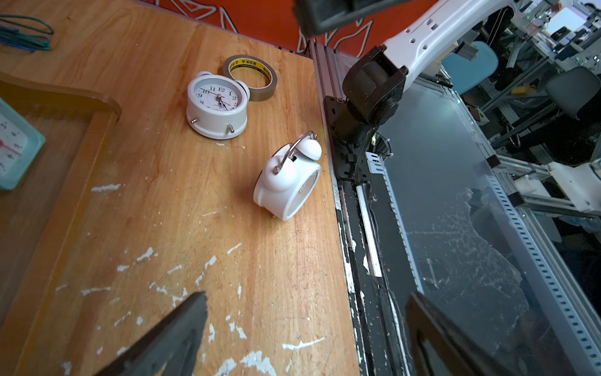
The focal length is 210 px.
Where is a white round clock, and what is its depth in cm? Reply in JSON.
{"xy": [218, 96], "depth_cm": 30.9}
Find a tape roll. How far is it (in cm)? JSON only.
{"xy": [236, 61], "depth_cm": 40.4}
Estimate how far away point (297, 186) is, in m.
0.229
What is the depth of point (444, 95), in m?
0.703
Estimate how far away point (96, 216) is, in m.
0.224
